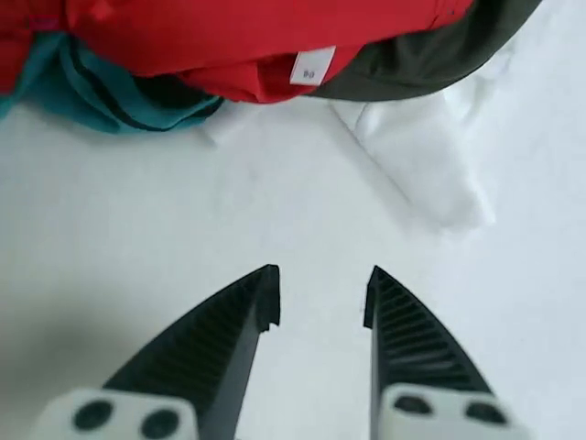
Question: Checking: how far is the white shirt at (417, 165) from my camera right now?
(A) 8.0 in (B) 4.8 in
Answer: (A) 8.0 in

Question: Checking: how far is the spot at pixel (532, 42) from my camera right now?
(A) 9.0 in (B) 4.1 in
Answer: (A) 9.0 in

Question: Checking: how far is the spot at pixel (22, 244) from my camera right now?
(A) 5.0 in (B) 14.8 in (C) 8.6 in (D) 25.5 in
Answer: (C) 8.6 in

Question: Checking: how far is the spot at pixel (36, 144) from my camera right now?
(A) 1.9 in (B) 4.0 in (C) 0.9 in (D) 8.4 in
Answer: (D) 8.4 in

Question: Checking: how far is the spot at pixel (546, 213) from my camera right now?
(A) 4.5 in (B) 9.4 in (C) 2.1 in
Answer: (B) 9.4 in

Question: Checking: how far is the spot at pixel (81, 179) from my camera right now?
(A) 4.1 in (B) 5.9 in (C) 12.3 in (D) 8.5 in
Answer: (D) 8.5 in

